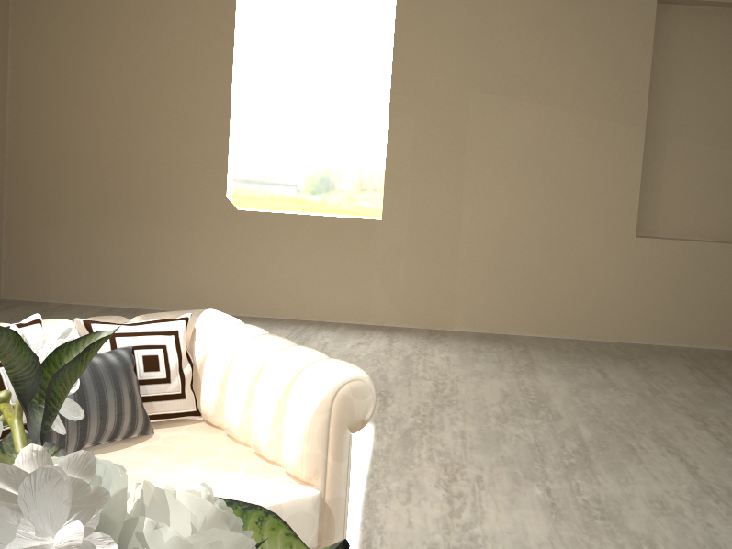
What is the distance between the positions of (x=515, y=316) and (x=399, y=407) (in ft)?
5.53

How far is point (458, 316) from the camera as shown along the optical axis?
4.66 meters

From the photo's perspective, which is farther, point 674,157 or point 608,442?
point 674,157

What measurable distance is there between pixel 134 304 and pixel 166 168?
0.81 meters

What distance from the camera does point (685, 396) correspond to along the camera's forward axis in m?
3.55

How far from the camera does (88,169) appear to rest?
15.3 ft

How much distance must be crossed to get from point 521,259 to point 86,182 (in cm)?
251

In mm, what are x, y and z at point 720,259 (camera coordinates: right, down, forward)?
(2008, -85, 4540)

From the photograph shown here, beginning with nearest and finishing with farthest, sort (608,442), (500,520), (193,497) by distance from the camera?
(193,497) < (500,520) < (608,442)

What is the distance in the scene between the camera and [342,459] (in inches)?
58.7

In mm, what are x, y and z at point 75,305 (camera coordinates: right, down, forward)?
(-1662, 173, 4745)

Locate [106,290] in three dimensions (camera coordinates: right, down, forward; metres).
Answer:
(-1.49, 0.09, 4.76)

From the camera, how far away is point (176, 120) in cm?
461

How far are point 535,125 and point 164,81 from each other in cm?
210

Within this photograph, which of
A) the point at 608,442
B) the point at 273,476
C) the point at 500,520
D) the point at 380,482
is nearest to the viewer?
the point at 273,476

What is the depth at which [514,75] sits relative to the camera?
4.47 metres

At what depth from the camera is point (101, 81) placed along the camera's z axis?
4599 millimetres

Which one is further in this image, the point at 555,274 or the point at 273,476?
the point at 555,274

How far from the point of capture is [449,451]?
2.70m

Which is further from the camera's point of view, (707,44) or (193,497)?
(707,44)

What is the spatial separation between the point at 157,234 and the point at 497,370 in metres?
2.12

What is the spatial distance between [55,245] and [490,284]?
2.51 metres

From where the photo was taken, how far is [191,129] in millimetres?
4606
